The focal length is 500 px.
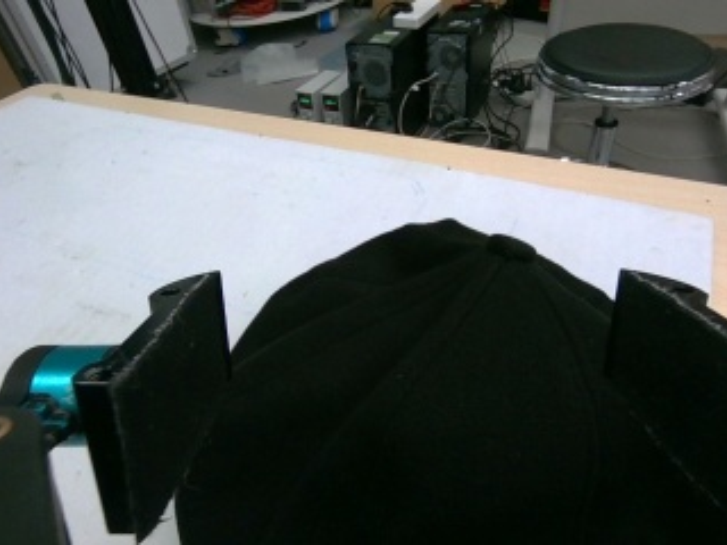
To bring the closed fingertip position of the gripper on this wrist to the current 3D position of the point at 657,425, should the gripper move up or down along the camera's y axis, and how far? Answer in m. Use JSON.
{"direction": "down", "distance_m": 0.021}

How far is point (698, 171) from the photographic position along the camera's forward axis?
1.454 meters

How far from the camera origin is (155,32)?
7.629ft

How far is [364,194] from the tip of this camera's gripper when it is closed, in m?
0.297

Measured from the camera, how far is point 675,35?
98.3 centimetres

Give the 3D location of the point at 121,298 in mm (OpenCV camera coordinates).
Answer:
(-167, 18, 340)

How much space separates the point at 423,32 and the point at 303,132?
1.299m

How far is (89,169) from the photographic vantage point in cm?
48.3

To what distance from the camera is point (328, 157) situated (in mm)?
449

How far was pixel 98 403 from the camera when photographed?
0.063 metres

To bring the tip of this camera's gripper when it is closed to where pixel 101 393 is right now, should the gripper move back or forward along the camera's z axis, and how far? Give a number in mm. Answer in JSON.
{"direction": "back", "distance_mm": 49}

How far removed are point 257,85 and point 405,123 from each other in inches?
39.03

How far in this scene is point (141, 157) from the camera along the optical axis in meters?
0.490

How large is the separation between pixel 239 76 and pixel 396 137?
7.419ft

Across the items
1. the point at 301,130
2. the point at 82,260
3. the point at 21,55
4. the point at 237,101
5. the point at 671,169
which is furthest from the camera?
the point at 237,101

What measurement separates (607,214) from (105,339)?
13.86 inches

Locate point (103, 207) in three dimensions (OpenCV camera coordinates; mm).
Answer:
(-227, -56, 429)

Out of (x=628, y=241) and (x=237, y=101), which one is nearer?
(x=628, y=241)

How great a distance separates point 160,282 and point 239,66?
2521mm

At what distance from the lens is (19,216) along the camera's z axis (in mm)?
433

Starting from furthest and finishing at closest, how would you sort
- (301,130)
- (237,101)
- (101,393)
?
(237,101) > (301,130) > (101,393)

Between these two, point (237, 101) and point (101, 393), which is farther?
point (237, 101)

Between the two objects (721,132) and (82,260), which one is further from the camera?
(721,132)

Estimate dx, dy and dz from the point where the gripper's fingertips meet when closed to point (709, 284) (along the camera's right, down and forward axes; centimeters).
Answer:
(20.1, 0.1, 18.4)

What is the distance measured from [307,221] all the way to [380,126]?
141.1 centimetres

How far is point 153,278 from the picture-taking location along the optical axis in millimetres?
353

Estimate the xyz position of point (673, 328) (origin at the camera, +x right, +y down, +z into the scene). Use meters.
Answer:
(0.052, 0.009, 0.083)
